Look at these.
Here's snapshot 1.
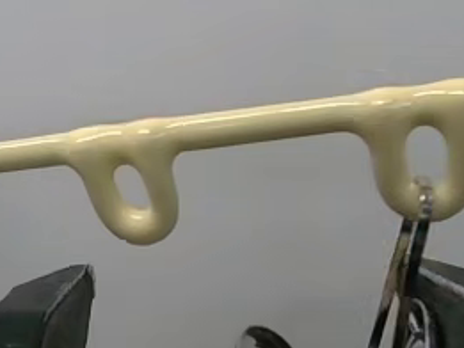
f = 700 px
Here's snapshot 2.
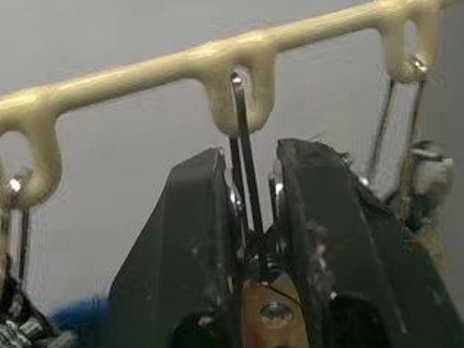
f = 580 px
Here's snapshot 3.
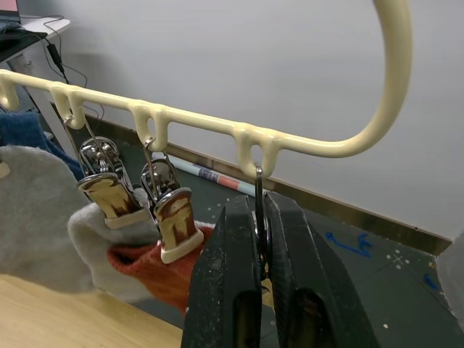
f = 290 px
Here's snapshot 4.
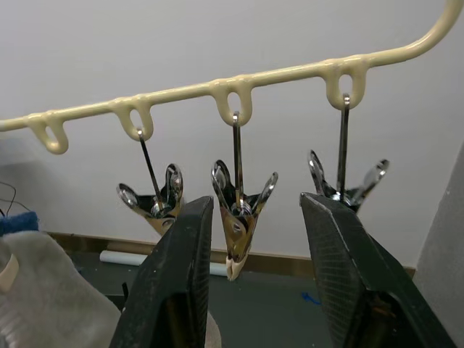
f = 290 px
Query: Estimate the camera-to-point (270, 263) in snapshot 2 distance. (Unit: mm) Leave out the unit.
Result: 94
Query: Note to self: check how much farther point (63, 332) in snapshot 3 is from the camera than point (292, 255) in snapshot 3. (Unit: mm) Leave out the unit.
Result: 204
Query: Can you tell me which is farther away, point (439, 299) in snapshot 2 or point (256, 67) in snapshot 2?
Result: point (256, 67) in snapshot 2
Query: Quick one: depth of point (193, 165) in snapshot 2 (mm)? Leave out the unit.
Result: 102
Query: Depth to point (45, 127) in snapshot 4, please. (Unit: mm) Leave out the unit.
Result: 187
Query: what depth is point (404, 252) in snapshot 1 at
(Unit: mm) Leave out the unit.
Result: 110
